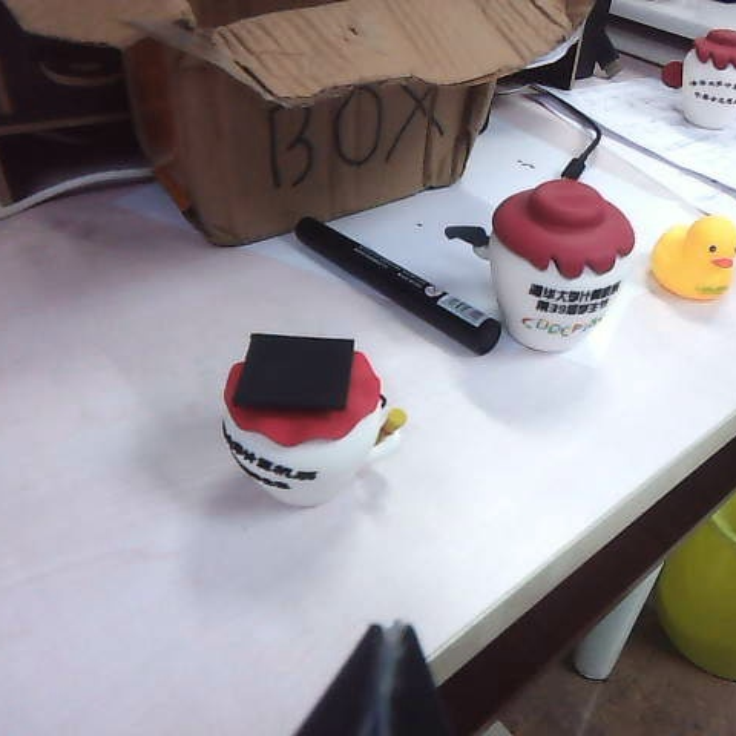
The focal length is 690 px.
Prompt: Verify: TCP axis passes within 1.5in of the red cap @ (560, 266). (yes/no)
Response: no

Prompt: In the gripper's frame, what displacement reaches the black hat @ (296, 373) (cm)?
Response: left by 4.6cm, down by 3.1cm, forward by 13.2cm

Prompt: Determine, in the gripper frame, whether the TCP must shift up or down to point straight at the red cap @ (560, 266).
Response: down

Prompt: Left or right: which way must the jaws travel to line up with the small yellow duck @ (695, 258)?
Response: right

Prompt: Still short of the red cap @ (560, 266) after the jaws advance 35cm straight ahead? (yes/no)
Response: no

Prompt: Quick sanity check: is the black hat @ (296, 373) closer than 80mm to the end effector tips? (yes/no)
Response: no

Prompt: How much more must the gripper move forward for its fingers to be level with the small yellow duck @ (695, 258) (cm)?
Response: 29.1cm

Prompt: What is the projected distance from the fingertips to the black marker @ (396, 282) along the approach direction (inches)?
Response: 10.3in

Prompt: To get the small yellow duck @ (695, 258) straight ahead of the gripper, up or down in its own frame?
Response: down

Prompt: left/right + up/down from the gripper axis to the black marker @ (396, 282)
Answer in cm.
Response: left by 2.6cm, down by 5.2cm

